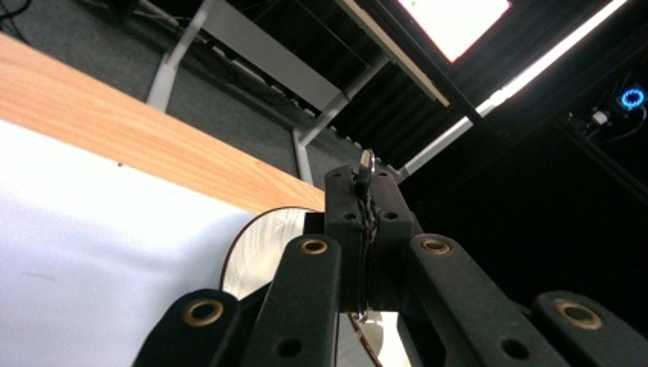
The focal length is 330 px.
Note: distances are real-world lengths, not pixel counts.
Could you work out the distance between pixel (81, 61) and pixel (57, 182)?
1.280 m

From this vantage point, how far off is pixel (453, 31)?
1.735 m

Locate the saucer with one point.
(263, 245)

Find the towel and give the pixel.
I can't spot any towel.

